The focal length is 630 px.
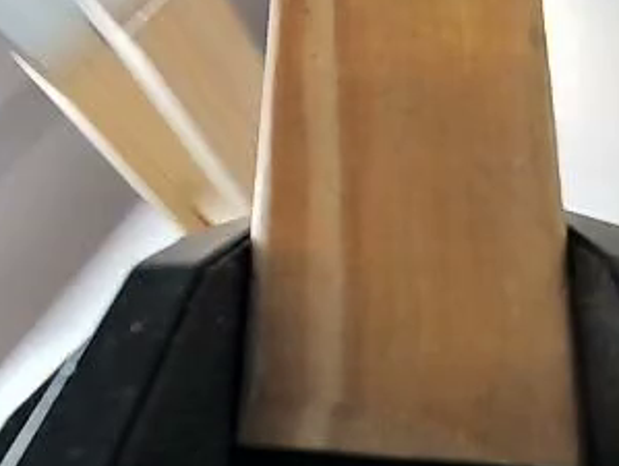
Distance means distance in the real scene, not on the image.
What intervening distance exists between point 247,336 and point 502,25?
0.06 meters

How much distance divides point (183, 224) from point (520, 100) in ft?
0.94

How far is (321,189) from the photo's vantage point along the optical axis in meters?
0.09

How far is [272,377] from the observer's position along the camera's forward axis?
0.262 feet

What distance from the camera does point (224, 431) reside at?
77 millimetres

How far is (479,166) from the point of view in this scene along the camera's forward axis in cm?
8.2

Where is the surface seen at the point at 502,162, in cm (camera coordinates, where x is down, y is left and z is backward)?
(-0.9, -2.6, -8.2)

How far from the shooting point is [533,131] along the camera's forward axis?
8.3 cm

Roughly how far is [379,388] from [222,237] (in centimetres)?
3.0

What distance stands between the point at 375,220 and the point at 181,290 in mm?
25

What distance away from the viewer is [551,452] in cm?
7.2

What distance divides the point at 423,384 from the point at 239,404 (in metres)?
0.02

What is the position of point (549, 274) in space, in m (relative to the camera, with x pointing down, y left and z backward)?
(0.005, -0.030, -0.077)

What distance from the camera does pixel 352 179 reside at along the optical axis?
0.278 feet

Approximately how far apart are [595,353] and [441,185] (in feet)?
0.09

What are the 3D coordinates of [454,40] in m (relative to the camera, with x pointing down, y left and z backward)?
(-0.028, -0.021, -0.088)

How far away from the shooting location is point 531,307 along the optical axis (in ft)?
0.25

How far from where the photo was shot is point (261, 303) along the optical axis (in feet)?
0.27
